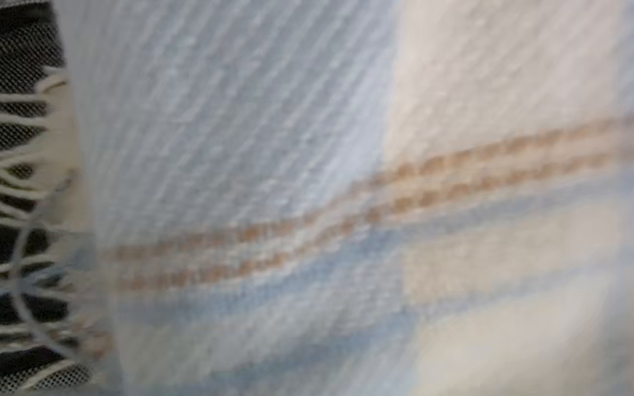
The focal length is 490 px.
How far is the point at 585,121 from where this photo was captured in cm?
7.9

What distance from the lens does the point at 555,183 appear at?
79 millimetres

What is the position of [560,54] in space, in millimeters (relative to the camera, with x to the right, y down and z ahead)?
(30, -17, 75)

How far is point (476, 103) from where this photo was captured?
0.07 m

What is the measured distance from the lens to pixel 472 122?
0.241 ft

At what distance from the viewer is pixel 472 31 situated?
2.75 inches

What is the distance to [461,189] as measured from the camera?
7.5 centimetres

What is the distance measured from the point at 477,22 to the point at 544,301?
0.04 m

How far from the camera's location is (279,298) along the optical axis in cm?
7.5

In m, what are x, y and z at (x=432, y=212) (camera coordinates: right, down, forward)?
(0.015, 0.002, 0.075)

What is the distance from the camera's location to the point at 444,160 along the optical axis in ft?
0.24

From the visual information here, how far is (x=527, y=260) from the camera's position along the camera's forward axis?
8.0 cm

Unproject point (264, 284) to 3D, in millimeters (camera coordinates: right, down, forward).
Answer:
(-8, 12, 74)

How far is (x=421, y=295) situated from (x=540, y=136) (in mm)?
26

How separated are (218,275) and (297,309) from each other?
1.3 cm

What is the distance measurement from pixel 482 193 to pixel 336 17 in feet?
0.11
